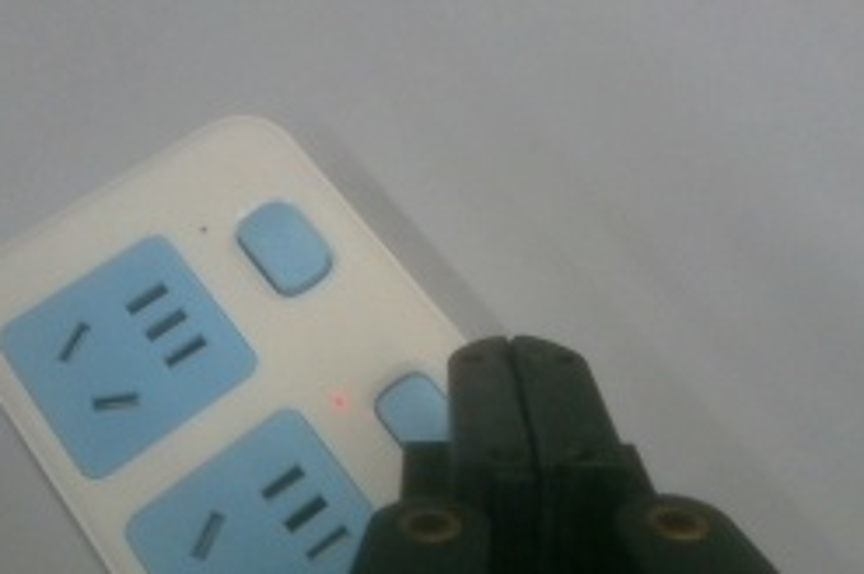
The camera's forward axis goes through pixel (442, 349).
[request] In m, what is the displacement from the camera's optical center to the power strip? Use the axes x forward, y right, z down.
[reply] 0.134, -0.041, -0.001
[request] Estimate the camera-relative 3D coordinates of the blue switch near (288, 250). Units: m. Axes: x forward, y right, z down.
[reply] 0.140, -0.028, -0.018
